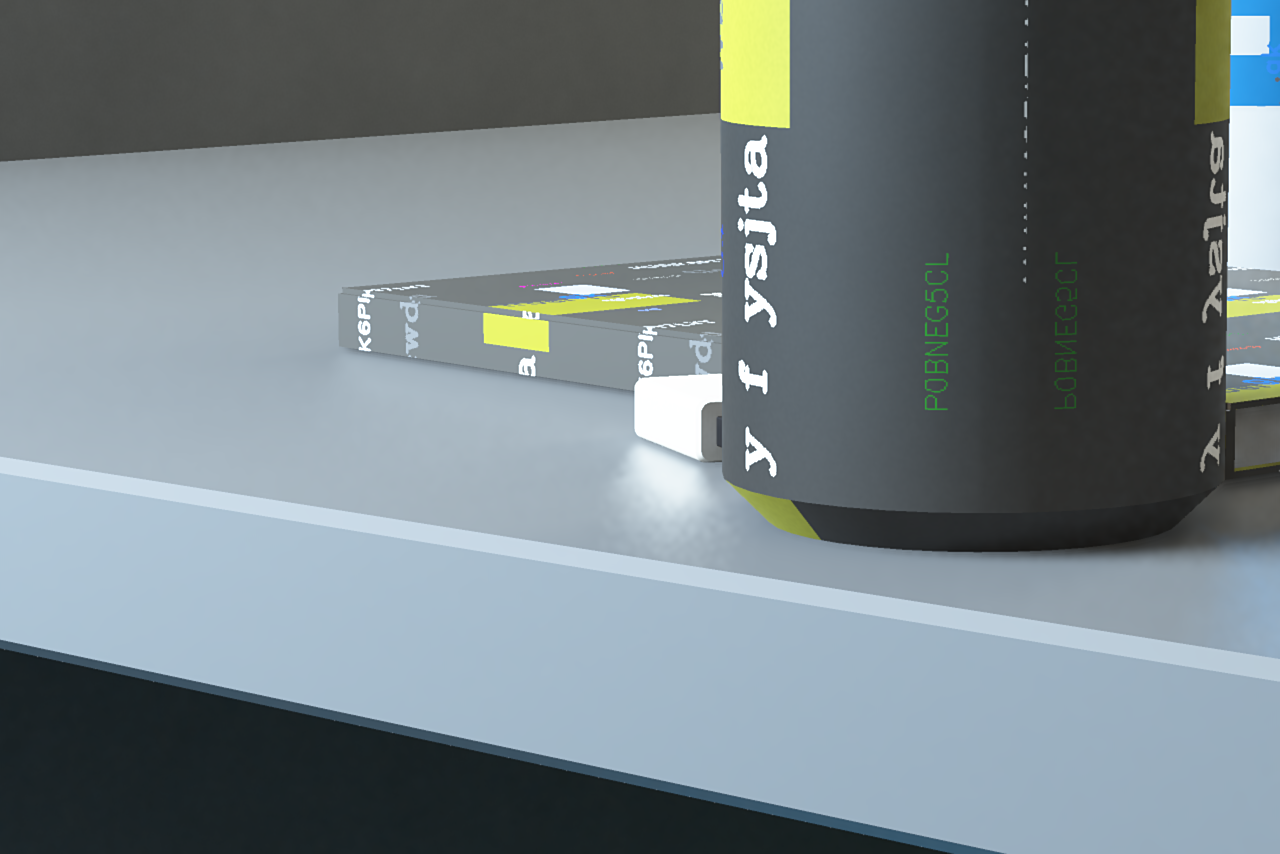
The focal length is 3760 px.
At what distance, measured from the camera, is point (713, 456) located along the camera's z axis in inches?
21.78

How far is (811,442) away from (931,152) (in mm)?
41

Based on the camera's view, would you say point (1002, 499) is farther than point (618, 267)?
No

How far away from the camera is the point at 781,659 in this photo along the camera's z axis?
0.457 m

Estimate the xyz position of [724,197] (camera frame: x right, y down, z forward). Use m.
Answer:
(0.011, -0.030, 0.493)

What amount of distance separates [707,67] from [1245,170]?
0.703 metres

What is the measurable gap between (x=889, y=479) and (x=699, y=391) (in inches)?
3.67

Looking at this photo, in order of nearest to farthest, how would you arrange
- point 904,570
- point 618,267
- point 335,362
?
point 904,570 < point 335,362 < point 618,267

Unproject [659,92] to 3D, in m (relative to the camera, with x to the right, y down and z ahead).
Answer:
(0.007, -0.127, 1.432)

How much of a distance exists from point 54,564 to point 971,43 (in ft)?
0.563

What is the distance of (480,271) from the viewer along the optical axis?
0.842 metres

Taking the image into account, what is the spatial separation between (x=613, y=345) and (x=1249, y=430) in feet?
0.443

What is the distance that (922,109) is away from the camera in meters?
0.464

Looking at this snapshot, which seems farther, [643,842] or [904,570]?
[643,842]

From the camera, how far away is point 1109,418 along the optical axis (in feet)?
1.546

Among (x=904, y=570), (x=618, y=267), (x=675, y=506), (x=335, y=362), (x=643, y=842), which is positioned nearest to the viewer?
(x=904, y=570)

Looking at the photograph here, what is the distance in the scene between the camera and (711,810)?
149.1 centimetres

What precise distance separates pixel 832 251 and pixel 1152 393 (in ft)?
0.145

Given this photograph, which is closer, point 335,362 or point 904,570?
point 904,570

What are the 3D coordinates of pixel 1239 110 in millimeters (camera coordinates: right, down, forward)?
(121, -64, 758)

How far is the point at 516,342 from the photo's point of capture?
0.655 metres

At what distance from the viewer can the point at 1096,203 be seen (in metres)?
0.467

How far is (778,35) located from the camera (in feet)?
1.556
